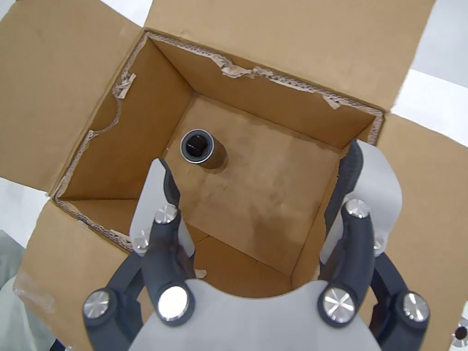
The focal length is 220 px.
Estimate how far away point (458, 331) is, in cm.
25.4
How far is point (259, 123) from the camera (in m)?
0.384
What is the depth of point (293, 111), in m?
0.298
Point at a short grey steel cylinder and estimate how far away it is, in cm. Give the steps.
Position in the image: (209, 147)
Edge pixels: (196, 164), (211, 134)
Span in pixels = √((211 − 196)² + (164 − 134)²) = 34 px
Physical span ≈ 4.7 cm
Distance = focal length × physical span / span in pixels = 220 × 4.7 / 34 = 30.4 cm
